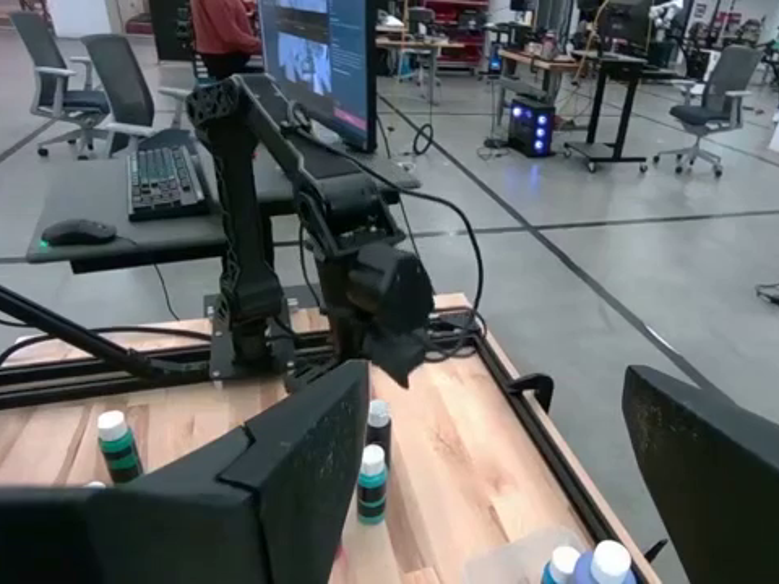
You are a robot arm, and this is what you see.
How much further along its pointing direction must the tool tip go to reach the level of the white cap at (617, 558)? Measure in mm. Leave out the unit.
Answer: 219
The white cap at (617, 558): lateral and vertical shift needed to align the TCP? Measure in mm.
Answer: right 121, then down 285
